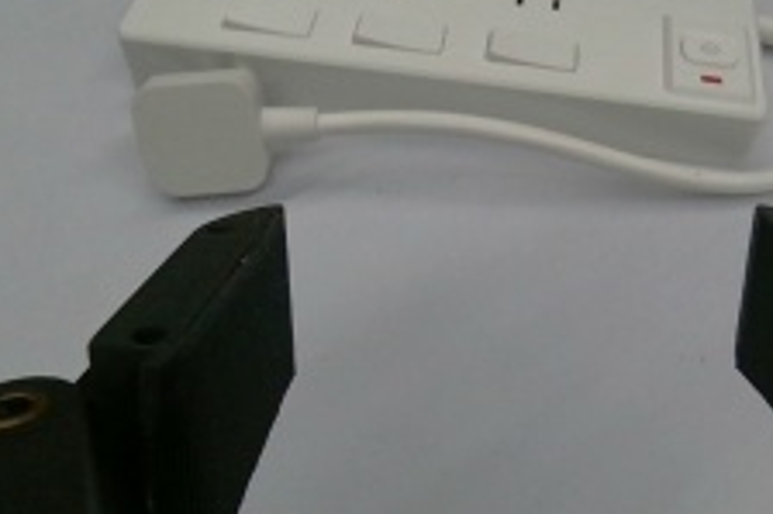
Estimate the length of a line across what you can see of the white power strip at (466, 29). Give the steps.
True size ≈ 21.4 cm
Edges: (126, 48), (753, 14)
Apparent size = √((753 − 126)² + (48 − 14)²) = 628 px
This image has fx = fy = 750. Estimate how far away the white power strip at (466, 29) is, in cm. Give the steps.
Depth = focal length × true size / apparent size = 750 × 21.4 / 628 = 25.6 cm
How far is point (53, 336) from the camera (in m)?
0.211
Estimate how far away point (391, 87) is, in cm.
24.6
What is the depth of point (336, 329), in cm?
21.7
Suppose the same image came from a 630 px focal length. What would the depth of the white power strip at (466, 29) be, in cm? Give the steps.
Depth = focal length × true size / apparent size = 630 × 21.4 / 628 = 21.5 cm
